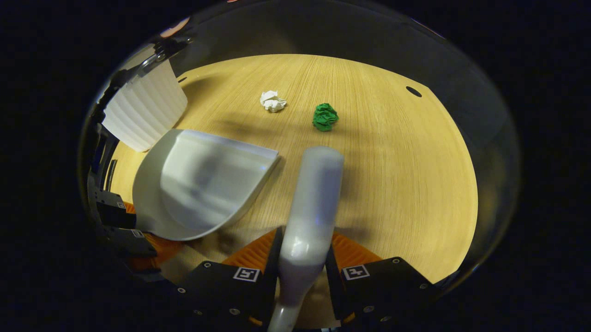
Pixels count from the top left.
**Question:** How far off is the surface at (235,139) from the surface at (252,105) (mm)? Leave out the unit.
**Answer:** 79

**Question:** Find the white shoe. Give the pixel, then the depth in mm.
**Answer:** No white shoe in this image.

**Question:** Estimate how far from the lens the desktop @ (406,175) is. (Unit: mm) Leave out the unit.
**Answer:** 157

**Question:** How long would a straight line from the surface at (280,198) to the surface at (380,233) be (mm)? Leave out the unit.
**Answer:** 122

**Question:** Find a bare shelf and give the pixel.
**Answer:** Bare shelf not found.

